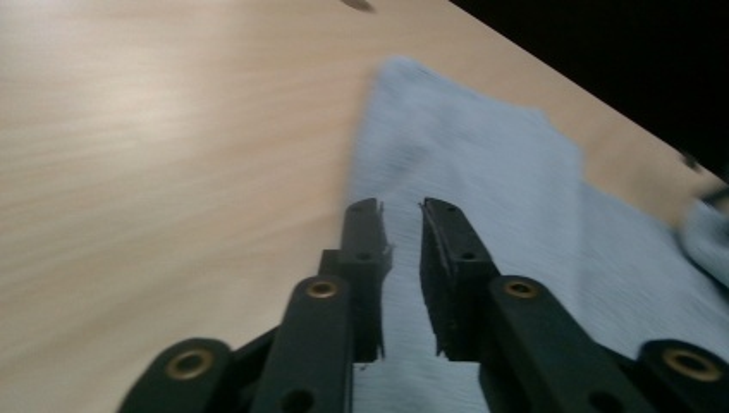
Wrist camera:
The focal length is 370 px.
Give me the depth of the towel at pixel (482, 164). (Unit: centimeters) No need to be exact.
It's 31 cm away.

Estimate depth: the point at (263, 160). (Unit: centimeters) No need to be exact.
The camera is 23 cm from the point at (263, 160).

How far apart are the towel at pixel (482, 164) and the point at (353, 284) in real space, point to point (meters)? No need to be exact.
Approximately 0.26 m.

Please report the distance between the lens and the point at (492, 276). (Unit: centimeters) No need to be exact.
8 cm from the camera.

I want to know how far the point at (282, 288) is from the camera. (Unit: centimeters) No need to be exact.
The depth is 18 cm.

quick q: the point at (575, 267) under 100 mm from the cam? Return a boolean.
False

